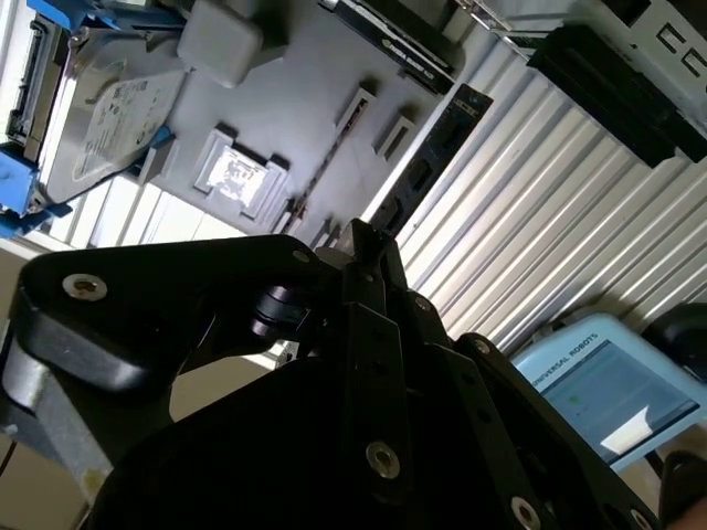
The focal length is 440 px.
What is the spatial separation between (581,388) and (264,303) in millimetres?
432

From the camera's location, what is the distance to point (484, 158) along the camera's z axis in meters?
0.356

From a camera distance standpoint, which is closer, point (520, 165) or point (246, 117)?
point (246, 117)

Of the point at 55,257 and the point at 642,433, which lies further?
the point at 642,433

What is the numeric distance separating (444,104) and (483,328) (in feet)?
0.731

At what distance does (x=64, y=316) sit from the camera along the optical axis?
6.5 cm

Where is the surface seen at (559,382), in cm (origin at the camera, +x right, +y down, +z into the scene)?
(20.5, 11.7, 43.0)

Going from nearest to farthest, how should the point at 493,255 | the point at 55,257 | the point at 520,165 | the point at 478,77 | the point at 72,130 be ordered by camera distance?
the point at 55,257, the point at 72,130, the point at 478,77, the point at 520,165, the point at 493,255

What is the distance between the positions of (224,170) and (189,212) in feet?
0.205

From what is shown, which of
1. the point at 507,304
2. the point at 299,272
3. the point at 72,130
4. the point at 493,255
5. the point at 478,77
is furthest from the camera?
the point at 507,304

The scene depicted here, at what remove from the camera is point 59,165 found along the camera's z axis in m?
0.214

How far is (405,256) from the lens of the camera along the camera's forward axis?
400 millimetres

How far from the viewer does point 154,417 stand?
68mm

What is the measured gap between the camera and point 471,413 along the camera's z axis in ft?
0.258

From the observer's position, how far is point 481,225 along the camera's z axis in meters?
0.385

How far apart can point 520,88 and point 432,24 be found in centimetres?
8.3

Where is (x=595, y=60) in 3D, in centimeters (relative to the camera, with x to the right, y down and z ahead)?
(10.3, -8.7, 18.4)

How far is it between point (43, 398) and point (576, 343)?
42.7cm

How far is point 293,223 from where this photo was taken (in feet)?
1.193

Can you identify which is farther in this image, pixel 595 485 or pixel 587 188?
pixel 587 188

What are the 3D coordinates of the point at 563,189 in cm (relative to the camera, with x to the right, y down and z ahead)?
(17.9, -6.4, 36.9)

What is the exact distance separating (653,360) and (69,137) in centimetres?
50.0

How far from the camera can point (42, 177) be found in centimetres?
21.0
